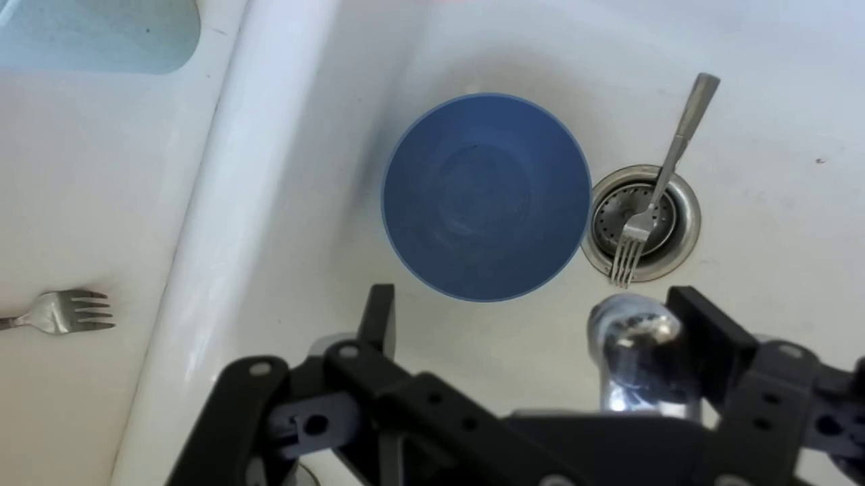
### how wide would u say the blue bowl is
Answer in centimetres. A rough figure will do.
17 centimeters

### How far from the fork at pixel (x=676, y=144) is the blue bowl at pixel (x=486, y=196) in centimetres? A rough figure will do.
18 centimeters

